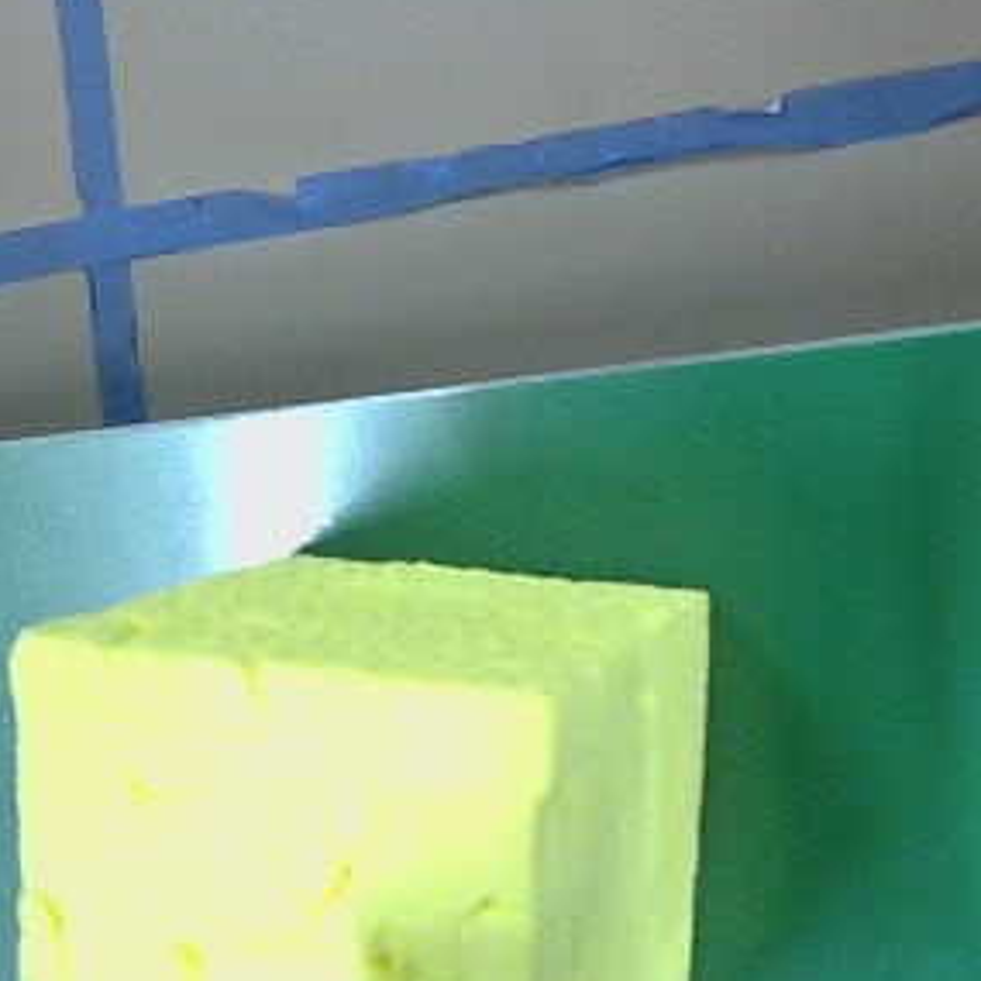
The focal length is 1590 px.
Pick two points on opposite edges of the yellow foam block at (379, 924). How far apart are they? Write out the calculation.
True size ≈ 7.9 cm
Edge pixels: (22, 905), (689, 942)
Size in pixels = √((689 − 22)² + (942 − 905)²) = 668 px
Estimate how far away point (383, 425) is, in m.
0.215
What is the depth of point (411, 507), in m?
0.214
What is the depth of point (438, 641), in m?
0.173
